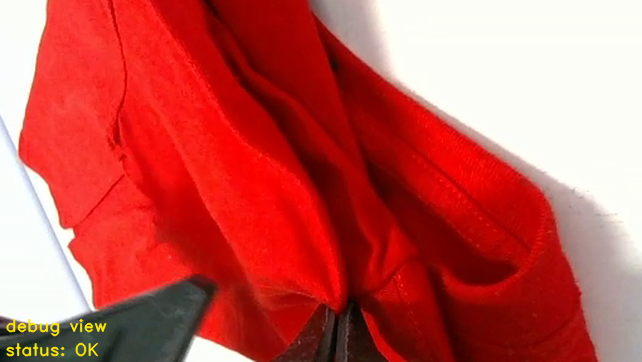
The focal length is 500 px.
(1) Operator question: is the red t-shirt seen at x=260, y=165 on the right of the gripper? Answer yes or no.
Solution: No
